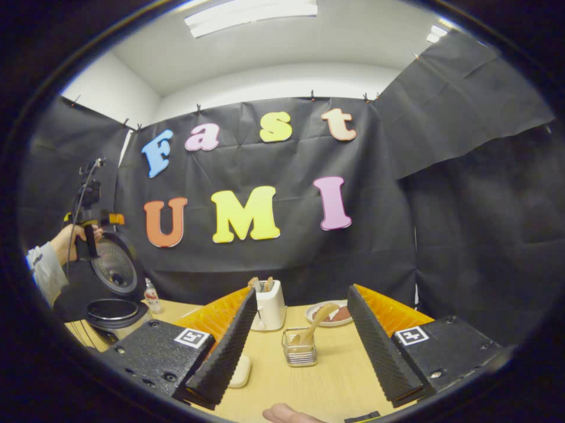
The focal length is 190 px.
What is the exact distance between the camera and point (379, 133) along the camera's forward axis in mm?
993

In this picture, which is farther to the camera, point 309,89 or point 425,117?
point 309,89

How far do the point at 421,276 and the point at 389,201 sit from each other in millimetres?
529

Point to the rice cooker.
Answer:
[110,311]

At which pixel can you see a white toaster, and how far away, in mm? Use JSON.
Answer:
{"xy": [269, 310], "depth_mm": 515}

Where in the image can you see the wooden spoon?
(312, 325)

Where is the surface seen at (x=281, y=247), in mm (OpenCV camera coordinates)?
(-6, 201, 914)

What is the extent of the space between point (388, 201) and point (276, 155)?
0.684 m

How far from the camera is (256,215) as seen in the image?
96.1 centimetres

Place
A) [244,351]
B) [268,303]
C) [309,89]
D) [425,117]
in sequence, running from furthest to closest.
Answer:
[309,89]
[425,117]
[268,303]
[244,351]

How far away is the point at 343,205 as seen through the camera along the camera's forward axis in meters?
0.932

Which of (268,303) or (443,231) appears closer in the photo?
(268,303)

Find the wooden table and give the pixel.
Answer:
(326, 382)

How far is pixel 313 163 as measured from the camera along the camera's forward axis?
3.252 ft

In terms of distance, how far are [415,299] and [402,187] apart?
2.583 ft

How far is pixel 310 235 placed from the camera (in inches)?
35.99

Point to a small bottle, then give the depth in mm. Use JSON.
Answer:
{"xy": [151, 294], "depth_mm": 589}

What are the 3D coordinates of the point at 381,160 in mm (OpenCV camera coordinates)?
(573, -348, 961)

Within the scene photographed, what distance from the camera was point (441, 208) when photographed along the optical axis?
0.661 metres

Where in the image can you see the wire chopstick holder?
[298,349]

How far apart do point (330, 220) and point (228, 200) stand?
21.35 inches

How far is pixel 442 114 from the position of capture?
495mm

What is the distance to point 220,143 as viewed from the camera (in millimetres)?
1028
